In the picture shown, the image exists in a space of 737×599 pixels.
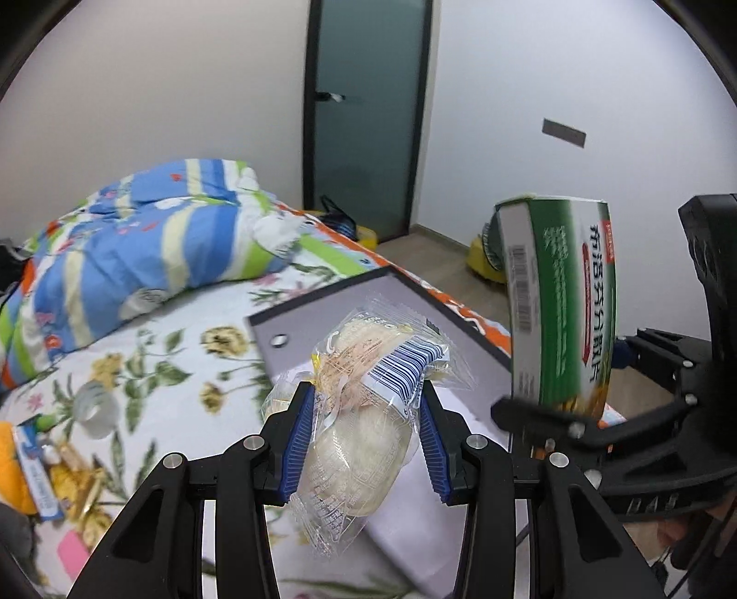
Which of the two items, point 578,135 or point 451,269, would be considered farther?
point 451,269

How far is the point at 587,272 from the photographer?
10.2 cm

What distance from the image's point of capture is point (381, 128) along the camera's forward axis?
4.474 feet

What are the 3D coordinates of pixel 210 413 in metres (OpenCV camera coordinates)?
(-0.208, 0.127, 0.319)

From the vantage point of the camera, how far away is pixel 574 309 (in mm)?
102

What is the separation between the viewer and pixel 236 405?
1.097 ft

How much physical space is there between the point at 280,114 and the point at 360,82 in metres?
0.479

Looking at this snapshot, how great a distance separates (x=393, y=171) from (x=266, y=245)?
1371 millimetres

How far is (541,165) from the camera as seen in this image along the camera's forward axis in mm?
1199

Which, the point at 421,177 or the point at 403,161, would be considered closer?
the point at 403,161

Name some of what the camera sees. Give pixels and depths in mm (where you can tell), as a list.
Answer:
- floral sheet [184,350]: 395 mm
- green medicine box [567,305]: 100 mm
- glass door [368,115]
- grey lidless container [323,323]: 370 mm
- striped duvet [137,249]: 377 mm
- tape roll [96,409]

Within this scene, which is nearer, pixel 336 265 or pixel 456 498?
pixel 456 498

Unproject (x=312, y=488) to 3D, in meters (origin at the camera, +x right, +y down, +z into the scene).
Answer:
(-0.024, 0.073, 0.104)

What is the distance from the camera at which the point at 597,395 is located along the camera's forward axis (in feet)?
0.405

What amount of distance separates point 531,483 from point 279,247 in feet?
1.880

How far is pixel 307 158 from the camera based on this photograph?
119.2cm

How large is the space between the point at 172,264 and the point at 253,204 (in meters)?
0.421

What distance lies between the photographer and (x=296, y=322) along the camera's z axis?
34.3 cm
